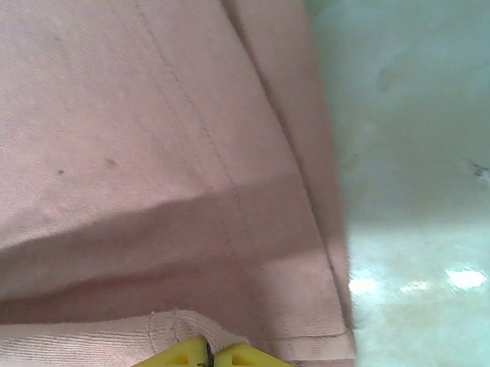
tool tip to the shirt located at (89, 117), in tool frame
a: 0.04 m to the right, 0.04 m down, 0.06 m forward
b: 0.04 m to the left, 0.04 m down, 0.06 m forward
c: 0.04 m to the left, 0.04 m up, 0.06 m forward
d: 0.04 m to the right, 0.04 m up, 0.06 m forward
c

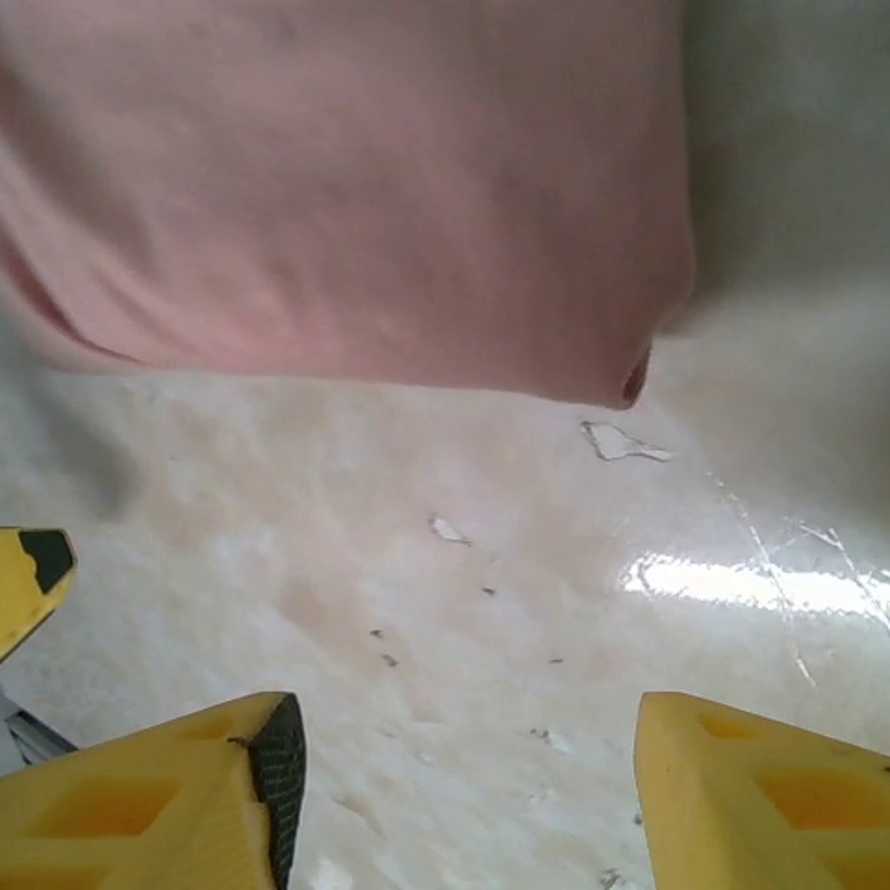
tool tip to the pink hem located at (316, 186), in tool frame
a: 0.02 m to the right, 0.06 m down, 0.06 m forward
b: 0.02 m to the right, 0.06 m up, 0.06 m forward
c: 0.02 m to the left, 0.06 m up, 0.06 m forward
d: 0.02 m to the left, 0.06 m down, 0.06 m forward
c

